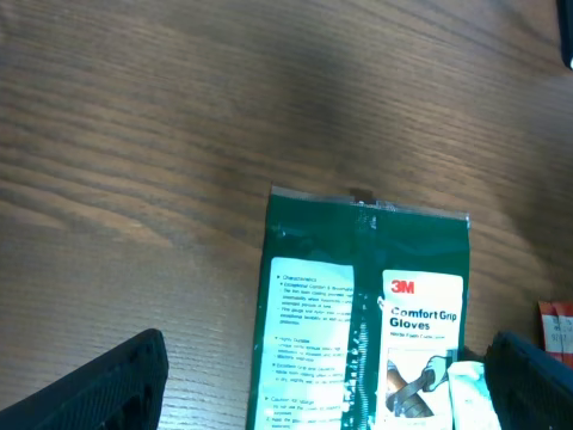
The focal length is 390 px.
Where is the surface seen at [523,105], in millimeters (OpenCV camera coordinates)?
(188, -87, 290)

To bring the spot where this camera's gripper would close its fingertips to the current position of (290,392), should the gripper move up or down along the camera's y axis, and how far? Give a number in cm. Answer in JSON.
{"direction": "down", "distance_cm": 6.7}

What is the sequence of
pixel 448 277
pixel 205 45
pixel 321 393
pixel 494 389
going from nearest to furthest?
pixel 494 389
pixel 321 393
pixel 448 277
pixel 205 45

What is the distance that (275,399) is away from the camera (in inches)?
8.68

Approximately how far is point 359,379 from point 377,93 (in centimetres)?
19.2

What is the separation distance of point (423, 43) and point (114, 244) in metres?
0.26

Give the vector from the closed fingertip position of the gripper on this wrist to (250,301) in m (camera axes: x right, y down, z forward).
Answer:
(-0.030, 0.019, 0.143)

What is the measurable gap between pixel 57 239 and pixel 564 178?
1.156ft

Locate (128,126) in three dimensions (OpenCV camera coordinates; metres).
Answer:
(-0.097, -0.055, 0.248)

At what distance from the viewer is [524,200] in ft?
0.90

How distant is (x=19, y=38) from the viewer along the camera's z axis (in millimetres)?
250

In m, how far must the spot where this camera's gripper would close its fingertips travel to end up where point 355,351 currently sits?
0.14

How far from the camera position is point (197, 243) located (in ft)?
0.79

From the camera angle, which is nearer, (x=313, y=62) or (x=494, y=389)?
(x=494, y=389)

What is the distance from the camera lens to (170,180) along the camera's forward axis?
0.805 ft

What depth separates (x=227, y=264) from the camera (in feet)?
0.79

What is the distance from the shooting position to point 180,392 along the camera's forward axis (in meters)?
0.23

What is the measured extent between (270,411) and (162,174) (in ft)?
0.50

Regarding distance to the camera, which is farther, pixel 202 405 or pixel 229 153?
pixel 229 153

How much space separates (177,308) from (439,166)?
199mm

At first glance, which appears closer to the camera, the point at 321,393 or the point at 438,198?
the point at 321,393

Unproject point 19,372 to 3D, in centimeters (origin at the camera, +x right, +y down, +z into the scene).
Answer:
(-14.1, 8.3, 21.9)

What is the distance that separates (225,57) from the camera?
265 millimetres

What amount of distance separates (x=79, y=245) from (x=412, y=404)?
21.5 centimetres

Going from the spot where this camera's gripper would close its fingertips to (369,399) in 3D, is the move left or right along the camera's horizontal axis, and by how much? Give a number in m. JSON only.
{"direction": "right", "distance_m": 0.040}

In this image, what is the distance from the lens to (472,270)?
0.26 meters

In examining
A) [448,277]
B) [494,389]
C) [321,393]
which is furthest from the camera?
[448,277]
